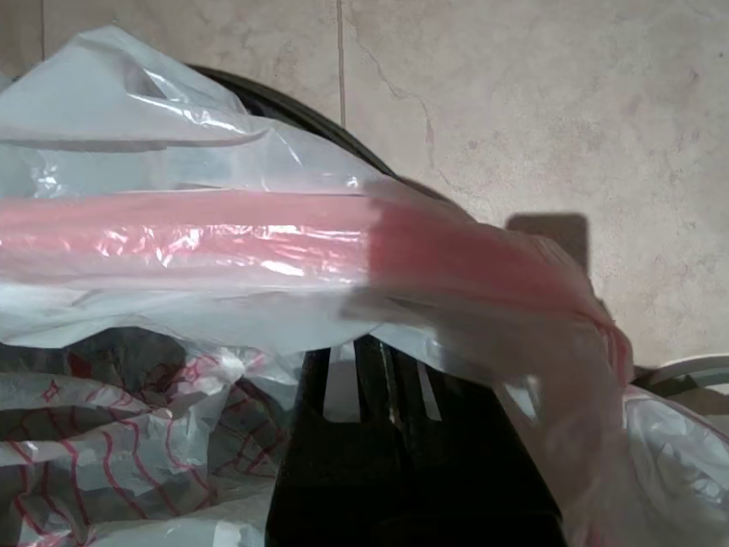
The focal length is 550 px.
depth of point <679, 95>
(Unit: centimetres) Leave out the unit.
36.3

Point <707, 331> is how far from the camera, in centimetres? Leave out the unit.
36.4

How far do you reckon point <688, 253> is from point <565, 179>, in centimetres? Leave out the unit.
9.1

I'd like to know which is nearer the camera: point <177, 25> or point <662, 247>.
point <662, 247>

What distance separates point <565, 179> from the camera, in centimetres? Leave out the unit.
38.4

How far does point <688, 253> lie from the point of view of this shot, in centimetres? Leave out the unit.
36.6

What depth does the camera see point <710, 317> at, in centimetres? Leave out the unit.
36.3

